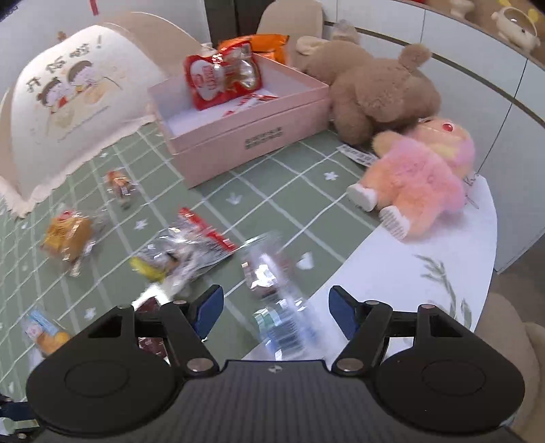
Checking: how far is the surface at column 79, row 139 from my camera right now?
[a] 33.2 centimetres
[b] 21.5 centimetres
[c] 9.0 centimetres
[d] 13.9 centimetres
a
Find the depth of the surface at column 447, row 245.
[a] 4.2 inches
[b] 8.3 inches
b
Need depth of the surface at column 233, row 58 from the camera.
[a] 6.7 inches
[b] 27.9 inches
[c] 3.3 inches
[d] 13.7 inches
d
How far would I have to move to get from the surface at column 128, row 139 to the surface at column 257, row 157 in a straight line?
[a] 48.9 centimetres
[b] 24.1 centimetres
b
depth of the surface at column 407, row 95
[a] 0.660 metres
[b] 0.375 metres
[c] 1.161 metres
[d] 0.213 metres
d
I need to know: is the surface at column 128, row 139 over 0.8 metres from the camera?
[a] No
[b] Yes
a
